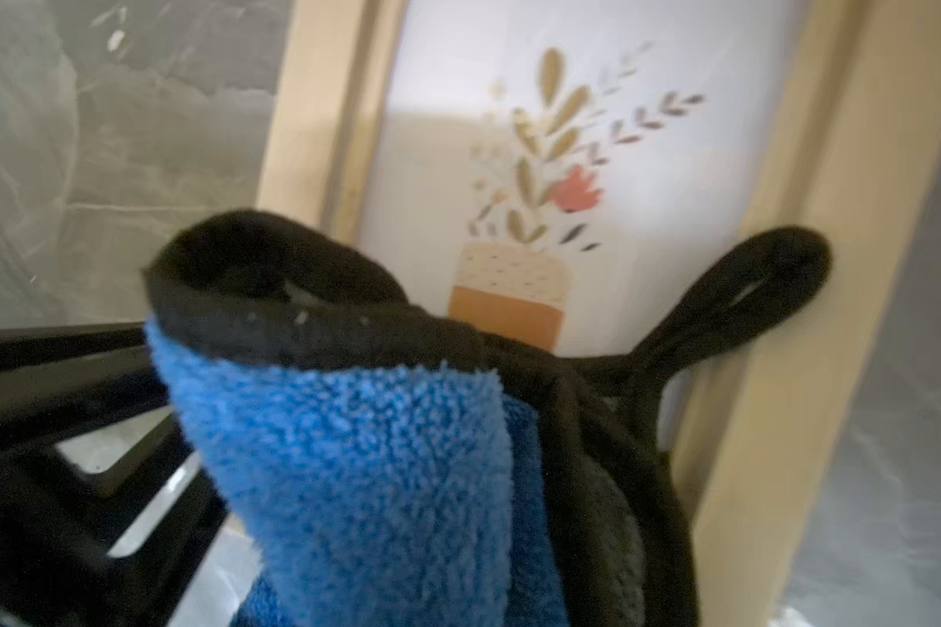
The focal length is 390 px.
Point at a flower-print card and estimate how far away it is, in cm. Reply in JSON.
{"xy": [577, 124], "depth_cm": 10.5}
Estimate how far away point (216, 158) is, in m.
0.134
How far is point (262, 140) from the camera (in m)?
0.130
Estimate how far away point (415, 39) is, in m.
0.113
